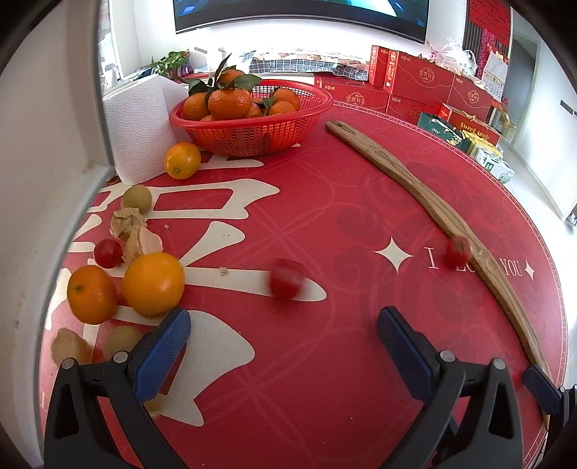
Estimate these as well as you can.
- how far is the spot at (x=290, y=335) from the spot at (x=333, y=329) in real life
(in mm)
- Estimated: 23 millimeters.
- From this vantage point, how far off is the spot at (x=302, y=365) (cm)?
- I'd say 9.8 centimeters.
